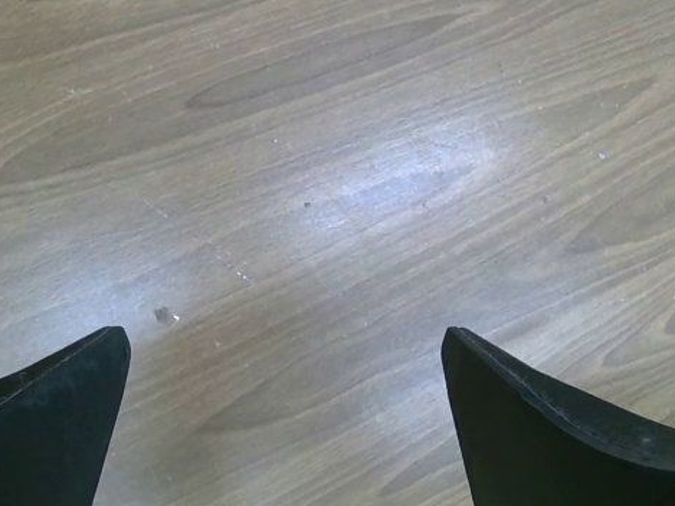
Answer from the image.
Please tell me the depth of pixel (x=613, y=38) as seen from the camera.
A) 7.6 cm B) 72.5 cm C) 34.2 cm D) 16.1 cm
C) 34.2 cm
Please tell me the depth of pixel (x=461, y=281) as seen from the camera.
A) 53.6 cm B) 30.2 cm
B) 30.2 cm
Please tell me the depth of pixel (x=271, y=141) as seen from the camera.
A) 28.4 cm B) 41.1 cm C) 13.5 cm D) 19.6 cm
A) 28.4 cm
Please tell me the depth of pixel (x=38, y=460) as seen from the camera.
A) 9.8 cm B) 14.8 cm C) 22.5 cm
A) 9.8 cm
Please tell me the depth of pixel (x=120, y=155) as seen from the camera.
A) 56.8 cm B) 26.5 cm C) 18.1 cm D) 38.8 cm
B) 26.5 cm
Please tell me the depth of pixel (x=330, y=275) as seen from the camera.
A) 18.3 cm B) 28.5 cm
B) 28.5 cm
